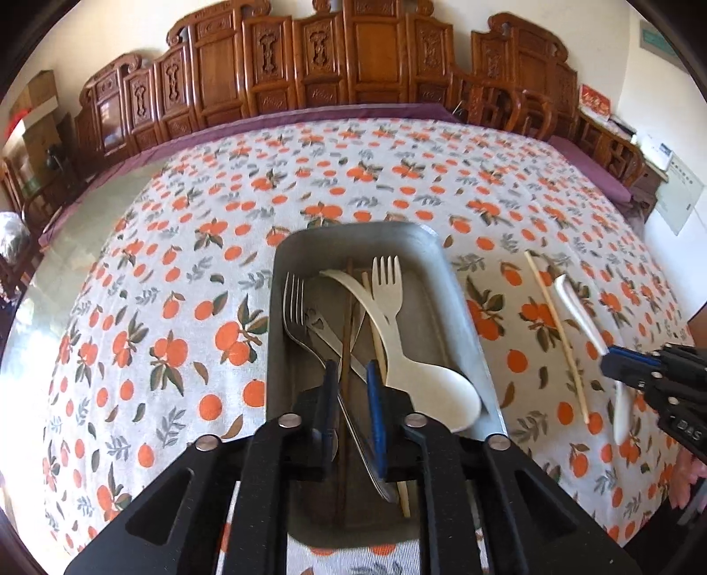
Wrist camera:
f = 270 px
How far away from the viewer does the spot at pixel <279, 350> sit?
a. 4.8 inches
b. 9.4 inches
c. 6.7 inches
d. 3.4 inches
c
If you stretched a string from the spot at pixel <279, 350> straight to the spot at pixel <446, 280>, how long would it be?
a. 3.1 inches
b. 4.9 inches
b
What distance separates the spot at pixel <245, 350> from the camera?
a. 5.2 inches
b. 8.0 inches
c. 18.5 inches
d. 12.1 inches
b
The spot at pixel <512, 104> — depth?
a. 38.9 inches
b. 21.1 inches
b
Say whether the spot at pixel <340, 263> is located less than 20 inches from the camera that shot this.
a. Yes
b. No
a
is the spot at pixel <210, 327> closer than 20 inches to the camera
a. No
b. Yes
b
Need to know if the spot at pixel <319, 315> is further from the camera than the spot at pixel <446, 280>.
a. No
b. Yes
b
